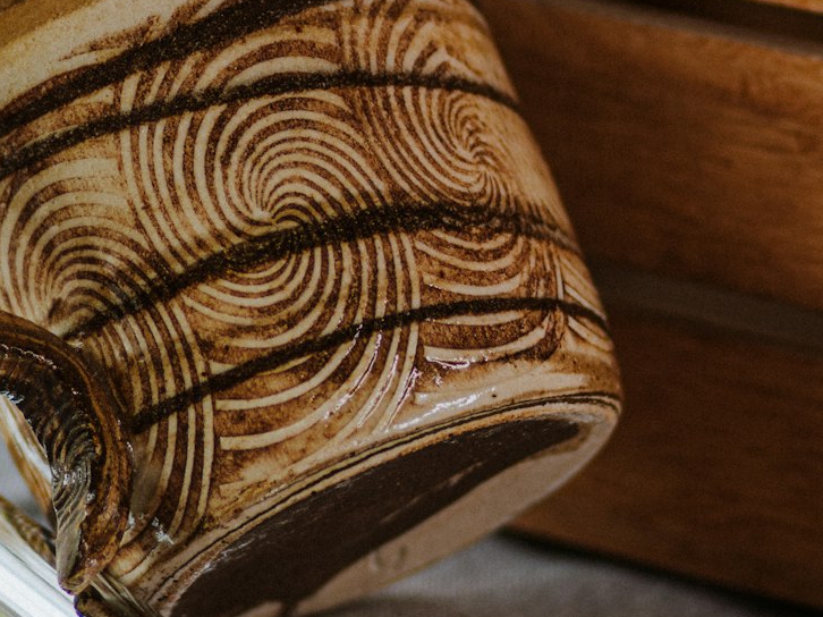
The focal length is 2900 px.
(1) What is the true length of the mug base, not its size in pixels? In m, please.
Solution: 0.080 m
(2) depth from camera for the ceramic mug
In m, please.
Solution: 0.435 m
